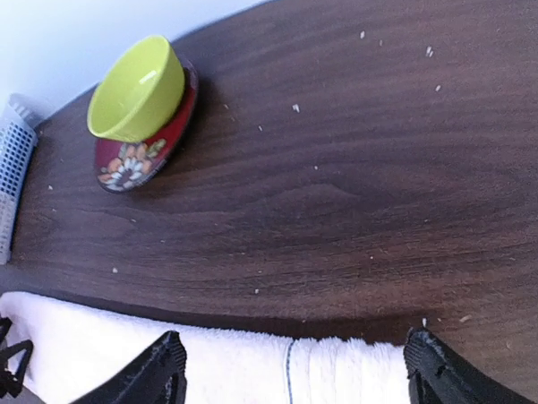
With respect to the bowl at pixel (123, 101), the fingertips show up on the right side of the frame.
To get to the spot where the towel at pixel (84, 345) is, the bowl at pixel (123, 101) should go, by the camera's axes, 1 inch left, 10 inches down and 2 inches back.
